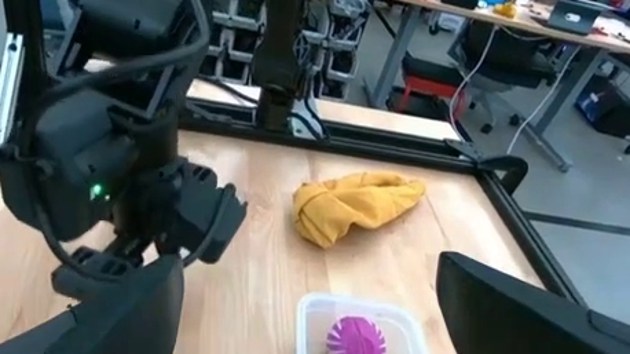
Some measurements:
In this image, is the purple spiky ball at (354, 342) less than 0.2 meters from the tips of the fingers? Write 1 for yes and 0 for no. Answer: 0
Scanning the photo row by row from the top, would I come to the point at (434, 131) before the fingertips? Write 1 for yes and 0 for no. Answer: 1
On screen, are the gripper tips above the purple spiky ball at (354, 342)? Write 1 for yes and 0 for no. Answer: 1
